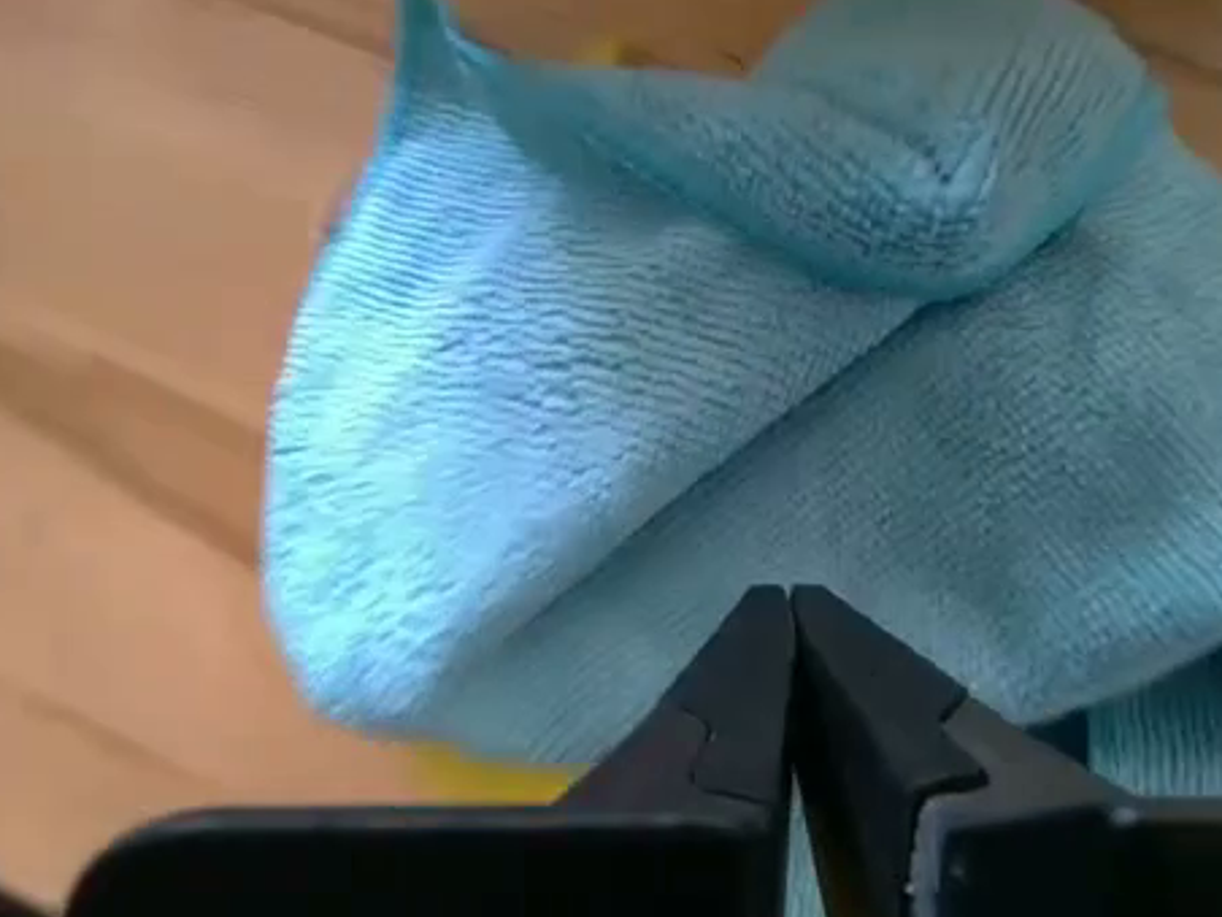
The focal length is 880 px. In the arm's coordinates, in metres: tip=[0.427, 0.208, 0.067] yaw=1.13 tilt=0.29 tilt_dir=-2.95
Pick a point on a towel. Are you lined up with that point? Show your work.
Towel: at (844, 323)
Going straight down, the gripper lands at: (827, 519)
Gap right in the image ~ 0.004 m
Gap up in the image ~ 0.037 m
Image right, in the arm's axes = (cos(yaw), sin(yaw)) = (cos(1.13), sin(1.13)) = (0.427, 0.904)
Image up, in the arm's axes = (-sin(yaw), cos(yaw)) = (-0.904, 0.427)
Move = gap right * image right + gap up * image up = 0.004 * (0.427, 0.904) + 0.037 * (-0.904, 0.427) = (-0.032, 0.019) m
Goal = tip + move = (0.427, 0.208) + (-0.032, 0.019) = (0.395, 0.227) m
Distance to move = sqrt((-0.032)**2 + 0.019**2) = 0.037 m
Lined up (within 0.02 m)? 0.037 >= 0.02, so no
